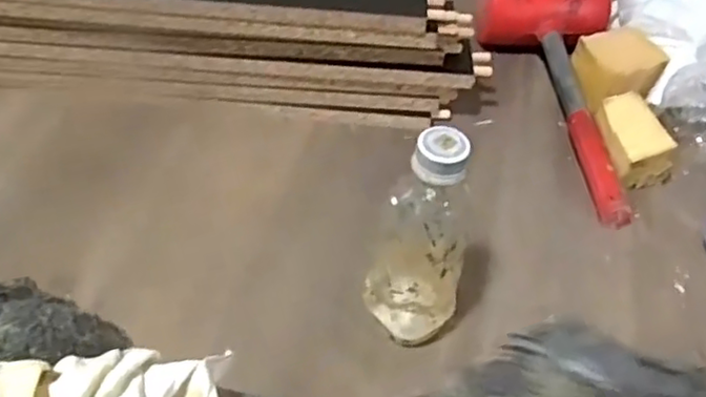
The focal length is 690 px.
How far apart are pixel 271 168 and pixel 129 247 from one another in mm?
139

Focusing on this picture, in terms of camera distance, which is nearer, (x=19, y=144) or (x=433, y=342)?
(x=433, y=342)

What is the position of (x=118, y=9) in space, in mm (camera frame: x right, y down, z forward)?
(-191, -153, 558)

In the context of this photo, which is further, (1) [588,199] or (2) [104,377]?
(1) [588,199]

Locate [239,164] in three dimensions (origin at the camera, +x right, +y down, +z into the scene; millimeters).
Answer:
(-100, -30, 601)

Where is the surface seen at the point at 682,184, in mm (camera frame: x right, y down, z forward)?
(280, -12, 584)

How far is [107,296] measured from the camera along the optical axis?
48.2 centimetres

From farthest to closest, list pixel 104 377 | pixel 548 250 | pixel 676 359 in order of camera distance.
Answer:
pixel 548 250 → pixel 676 359 → pixel 104 377

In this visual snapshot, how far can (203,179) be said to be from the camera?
1.924 ft

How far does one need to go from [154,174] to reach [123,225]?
0.06 metres

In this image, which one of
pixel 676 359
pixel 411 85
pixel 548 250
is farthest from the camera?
pixel 411 85

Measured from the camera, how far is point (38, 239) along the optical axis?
1.694ft

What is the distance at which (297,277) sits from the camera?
0.50 metres

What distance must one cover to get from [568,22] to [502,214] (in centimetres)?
24.2

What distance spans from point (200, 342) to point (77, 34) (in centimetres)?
29.7

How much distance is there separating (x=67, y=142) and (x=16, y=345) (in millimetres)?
394

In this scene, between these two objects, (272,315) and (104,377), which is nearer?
(104,377)

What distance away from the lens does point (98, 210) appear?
547mm

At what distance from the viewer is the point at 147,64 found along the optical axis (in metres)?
0.60

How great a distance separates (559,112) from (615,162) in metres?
0.10

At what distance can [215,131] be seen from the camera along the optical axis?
61.4 centimetres

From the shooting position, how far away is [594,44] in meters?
0.66

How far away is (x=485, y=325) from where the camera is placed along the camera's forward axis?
489 millimetres
